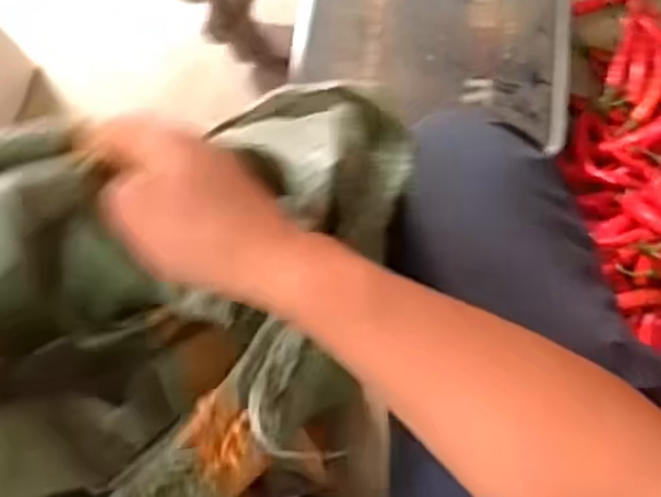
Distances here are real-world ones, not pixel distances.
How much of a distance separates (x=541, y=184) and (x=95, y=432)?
1.014ft

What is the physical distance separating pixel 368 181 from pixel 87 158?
6.29 inches

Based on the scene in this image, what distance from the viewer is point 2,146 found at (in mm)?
424

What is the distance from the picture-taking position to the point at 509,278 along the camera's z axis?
460mm

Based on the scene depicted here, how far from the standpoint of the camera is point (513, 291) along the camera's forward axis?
0.46 meters

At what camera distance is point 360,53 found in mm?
972

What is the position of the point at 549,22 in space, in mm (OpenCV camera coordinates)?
(274, -282, 940)

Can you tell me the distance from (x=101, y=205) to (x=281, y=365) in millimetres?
132

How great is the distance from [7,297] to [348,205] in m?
0.19

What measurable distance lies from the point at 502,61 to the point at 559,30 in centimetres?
8.5

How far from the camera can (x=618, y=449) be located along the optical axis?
13.26 inches

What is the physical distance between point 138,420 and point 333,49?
605mm

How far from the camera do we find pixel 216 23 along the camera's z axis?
98.7 cm

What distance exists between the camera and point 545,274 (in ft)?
1.50

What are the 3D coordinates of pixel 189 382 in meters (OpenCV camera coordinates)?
(-0.090, 0.088, 0.542)

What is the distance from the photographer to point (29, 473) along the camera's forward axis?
1.458ft

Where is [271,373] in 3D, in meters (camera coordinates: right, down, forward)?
(-0.031, 0.071, 0.463)

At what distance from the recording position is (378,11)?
996 mm
